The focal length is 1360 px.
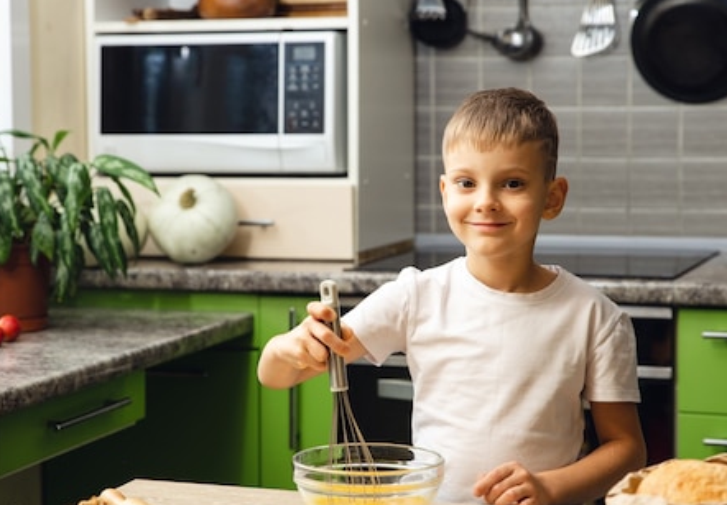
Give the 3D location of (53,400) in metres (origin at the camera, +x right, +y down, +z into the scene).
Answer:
(-0.50, 0.24, 2.18)

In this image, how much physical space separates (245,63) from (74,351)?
0.91 meters

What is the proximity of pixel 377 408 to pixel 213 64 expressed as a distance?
0.87 metres

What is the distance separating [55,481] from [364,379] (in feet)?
2.55

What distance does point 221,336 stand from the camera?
267cm

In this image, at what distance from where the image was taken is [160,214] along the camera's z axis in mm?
2918

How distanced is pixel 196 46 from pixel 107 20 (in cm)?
28

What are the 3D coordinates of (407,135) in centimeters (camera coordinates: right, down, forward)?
(11, -29, 340)

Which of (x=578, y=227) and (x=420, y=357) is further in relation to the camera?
(x=578, y=227)

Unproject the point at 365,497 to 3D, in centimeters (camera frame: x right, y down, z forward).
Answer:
(0, 22, 126)

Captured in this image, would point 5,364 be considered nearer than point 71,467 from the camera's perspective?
Yes

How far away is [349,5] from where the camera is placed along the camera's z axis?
2.97 m

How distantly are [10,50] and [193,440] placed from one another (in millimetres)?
911

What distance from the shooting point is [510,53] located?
11.0 ft

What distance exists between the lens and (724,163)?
328 centimetres

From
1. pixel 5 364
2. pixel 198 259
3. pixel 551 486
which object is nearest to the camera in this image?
pixel 551 486

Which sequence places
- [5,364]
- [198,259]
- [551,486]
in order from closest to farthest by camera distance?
[551,486], [5,364], [198,259]

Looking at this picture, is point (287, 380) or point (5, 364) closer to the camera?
point (287, 380)

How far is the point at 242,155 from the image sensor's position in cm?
304

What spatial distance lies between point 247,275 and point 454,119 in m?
1.24

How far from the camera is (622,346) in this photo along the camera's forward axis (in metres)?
1.66

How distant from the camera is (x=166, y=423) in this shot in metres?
2.90

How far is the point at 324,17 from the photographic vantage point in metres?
3.05
